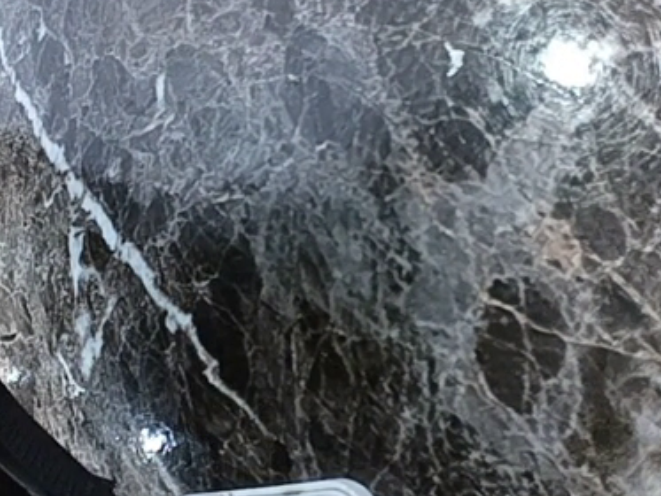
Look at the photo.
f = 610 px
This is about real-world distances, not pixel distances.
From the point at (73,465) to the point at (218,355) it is 4 cm.
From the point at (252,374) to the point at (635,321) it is 7 cm.
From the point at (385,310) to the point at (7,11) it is 23 cm.
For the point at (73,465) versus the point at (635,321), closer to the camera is the point at (635,321).
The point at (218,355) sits 13 cm from the camera.
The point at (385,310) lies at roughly 10 cm from the camera.
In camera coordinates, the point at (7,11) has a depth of 23 cm.
